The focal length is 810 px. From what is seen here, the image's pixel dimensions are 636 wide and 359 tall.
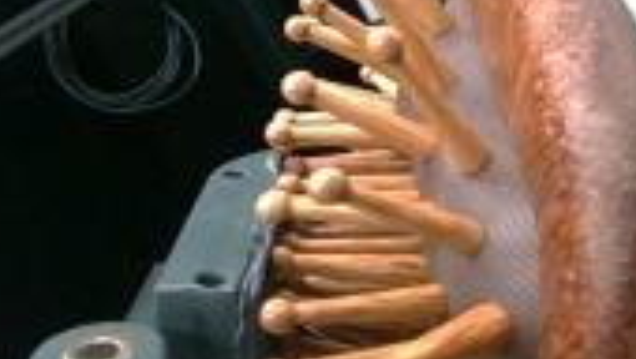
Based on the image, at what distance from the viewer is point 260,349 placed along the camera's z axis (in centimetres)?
9.0

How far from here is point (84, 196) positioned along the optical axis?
1.383 meters

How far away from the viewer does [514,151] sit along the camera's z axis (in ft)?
0.293

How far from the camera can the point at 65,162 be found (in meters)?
1.370

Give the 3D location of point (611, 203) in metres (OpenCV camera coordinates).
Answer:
(0.026, 0.002, 0.070)

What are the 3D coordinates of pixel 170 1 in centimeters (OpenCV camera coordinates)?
(-26.6, -32.4, 149.3)

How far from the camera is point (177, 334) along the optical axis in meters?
0.086

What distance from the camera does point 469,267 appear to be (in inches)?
3.61

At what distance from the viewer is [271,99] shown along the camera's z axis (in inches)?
61.96

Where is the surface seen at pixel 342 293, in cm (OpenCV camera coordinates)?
(0.3, 1.4, 9.9)

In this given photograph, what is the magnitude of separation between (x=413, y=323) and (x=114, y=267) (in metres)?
1.359

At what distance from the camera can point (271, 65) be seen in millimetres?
1491

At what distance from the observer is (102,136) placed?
141.6cm

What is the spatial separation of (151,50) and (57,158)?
0.264 m

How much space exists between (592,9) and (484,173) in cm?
2.2
